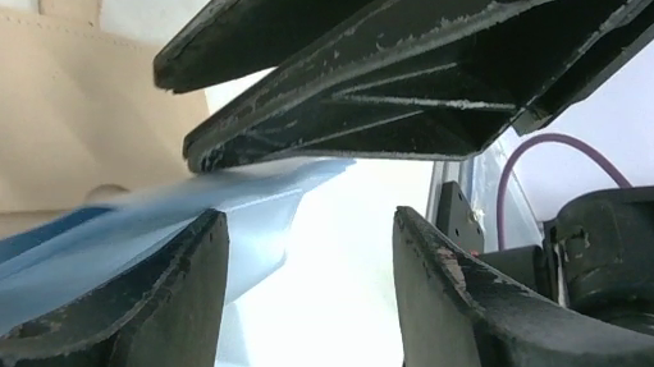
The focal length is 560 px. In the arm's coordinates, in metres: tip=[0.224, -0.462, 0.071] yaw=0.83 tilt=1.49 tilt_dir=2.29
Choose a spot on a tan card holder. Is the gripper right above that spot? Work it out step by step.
Tan card holder: at (41, 120)
Spot straight below the gripper: (155, 266)
Error right in the image ≈ -0.050 m
Error up in the image ≈ 0.029 m
Image right, in the arm's axes = (cos(yaw), sin(yaw)) = (cos(0.83), sin(0.83)) = (0.675, 0.738)
Image up, in the arm's axes = (-sin(yaw), cos(yaw)) = (-0.738, 0.675)
Move = error right * image right + error up * image up = -0.050 * (0.675, 0.738) + 0.029 * (-0.738, 0.675) = (-0.055, -0.017) m
Goal = tip + move = (0.224, -0.462) + (-0.055, -0.017) = (0.169, -0.479) m
Distance to move = sqrt((-0.055)^2 + (-0.017)^2) = 0.058 m
Lined up (within 0.02 m)? 0.058 >= 0.02, so no
